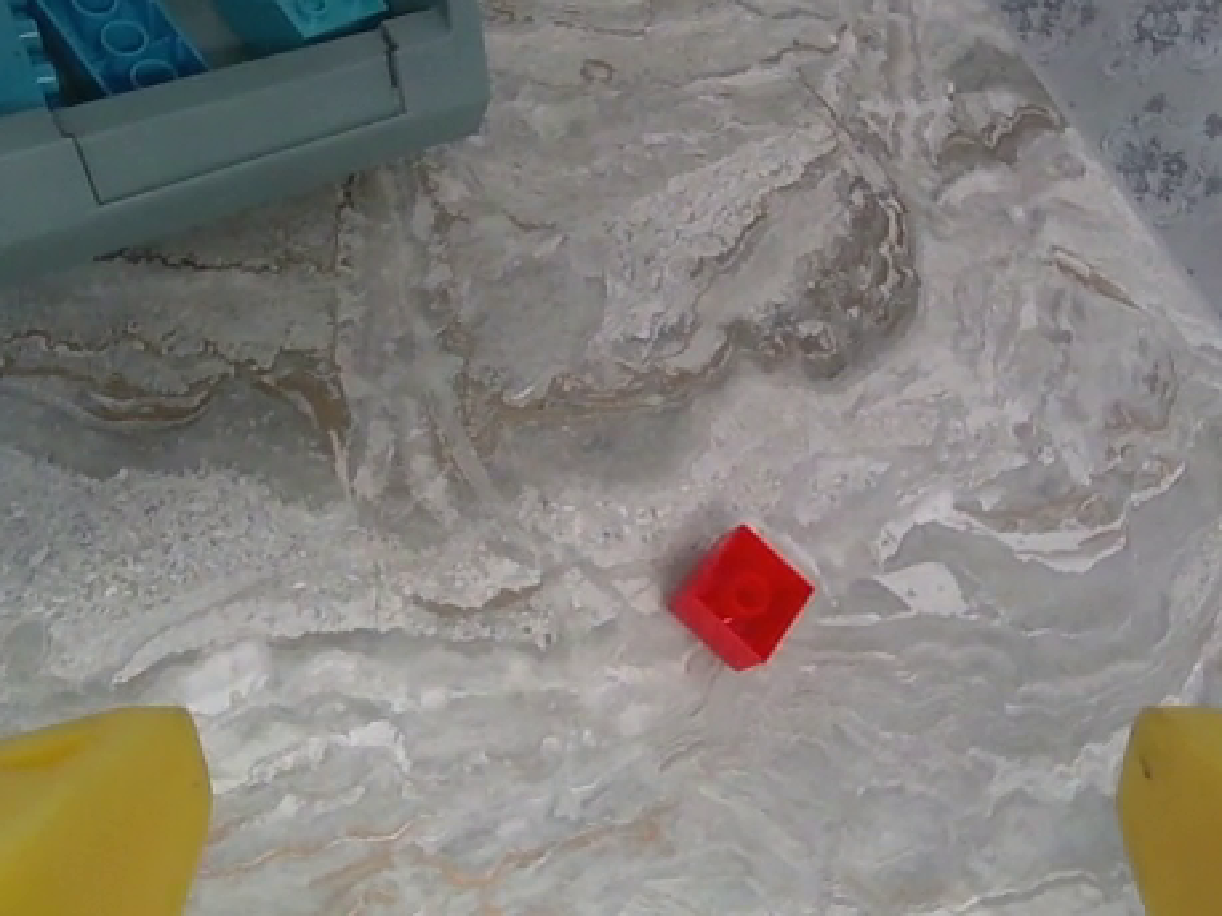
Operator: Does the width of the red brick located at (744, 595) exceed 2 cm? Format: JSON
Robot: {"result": true}
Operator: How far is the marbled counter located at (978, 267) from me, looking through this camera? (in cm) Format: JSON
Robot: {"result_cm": 45.1}
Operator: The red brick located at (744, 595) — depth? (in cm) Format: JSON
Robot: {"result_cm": 32.5}
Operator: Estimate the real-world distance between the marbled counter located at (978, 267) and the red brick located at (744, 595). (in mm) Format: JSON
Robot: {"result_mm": 204}
